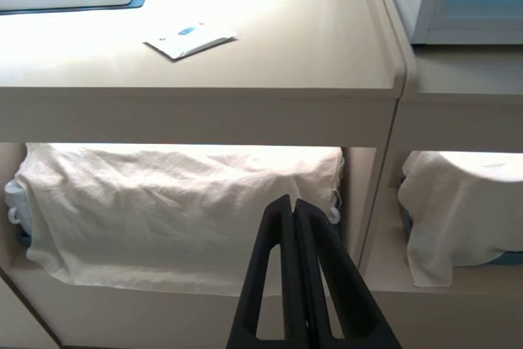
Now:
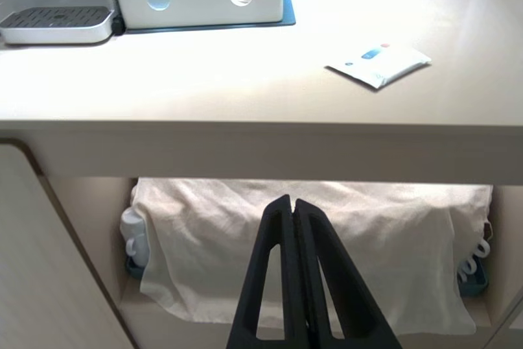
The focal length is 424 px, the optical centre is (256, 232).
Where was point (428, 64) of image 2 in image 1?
[234, 39]
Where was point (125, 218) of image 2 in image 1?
[7, 189]
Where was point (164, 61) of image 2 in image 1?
[9, 39]
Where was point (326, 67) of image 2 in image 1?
[144, 42]
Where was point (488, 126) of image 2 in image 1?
[255, 89]
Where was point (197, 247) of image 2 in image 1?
[76, 215]
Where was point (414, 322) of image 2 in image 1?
[275, 285]
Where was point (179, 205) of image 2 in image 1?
[59, 177]
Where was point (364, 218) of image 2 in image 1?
[222, 187]
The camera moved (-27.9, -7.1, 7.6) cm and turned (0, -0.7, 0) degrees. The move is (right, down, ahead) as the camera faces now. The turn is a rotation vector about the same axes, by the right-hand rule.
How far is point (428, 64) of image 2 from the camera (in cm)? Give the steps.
In image 1: (234, 39)
Lens distortion: small
With the camera's turn undone = (234, 39) rotated by (0, 0.7, 0) degrees = (239, 39)
Shift in x = 239 - 428 = -189 px
Pixels from centre = 239 - 256 = -17 px
Depth = (focal length × move right - pixels from centre × move ahead) / shift = (424 × (-27.9) - (-17) × 7.6) / (-189) = (-11829.6 - (-129.2)) / (-189) = -11700.4 / (-189) = 61.9 cm
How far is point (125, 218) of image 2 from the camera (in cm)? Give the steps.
In image 1: (7, 189)
Lens distortion: small
With the camera's turn undone = (7, 189) rotated by (0, 0.7, 0) degrees = (14, 189)
Shift in x = 14 - 125 = -111 px
Pixels from centre = 14 - 256 = -242 px
Depth = (focal length × move right - pixels from centre × move ahead) / shift = (424 × (-27.9) - (-242) × 7.6) / (-111) = (-11829.6 - (-1839.2)) / (-111) = -9990.4 / (-111) = 90.0 cm
